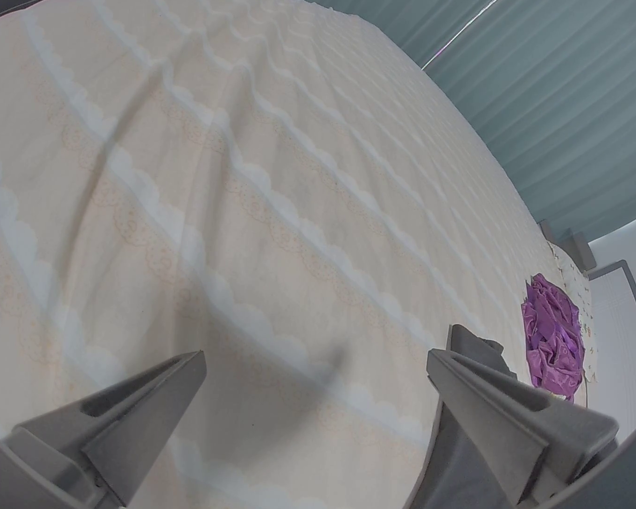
Prompt: Which of these is closer to the viewer: the spot at 442,322 or the spot at 180,184? Reply in plain English.
Response: Of the spot at 442,322 and the spot at 180,184, the camera is closer to the spot at 180,184.

Prompt: Which of the spot at 119,201 and the spot at 170,116 is at the greater distance from the camera? Reply in plain English.
Response: In this photo, of the spot at 119,201 and the spot at 170,116, the more distant one is the spot at 170,116.

Prompt: Identify the one closer to the camera: the spot at 311,398 or the spot at 362,342. Reply in plain English.
Response: The nearer to the camera, of the spot at 311,398 and the spot at 362,342, is the spot at 311,398.

Prompt: What's the depth of the spot at 230,244 in this frame? Report lengths in centimeters. Reply in plain English.
Response: In this image, the depth of the spot at 230,244 is roughly 13.7 cm.

Prompt: The spot at 442,322 is how far from the spot at 362,342? Report lengths in centimeters. Reply in plain English.
Response: The straight-line distance between the spot at 362,342 and the spot at 442,322 is 11.0 cm.

Prompt: What is the distance between the spot at 180,184 and the spot at 311,398, measured point to point? Report lengths in centimeters. Reply in plain English.
Response: The distance of the spot at 180,184 from the spot at 311,398 is about 14.9 cm.

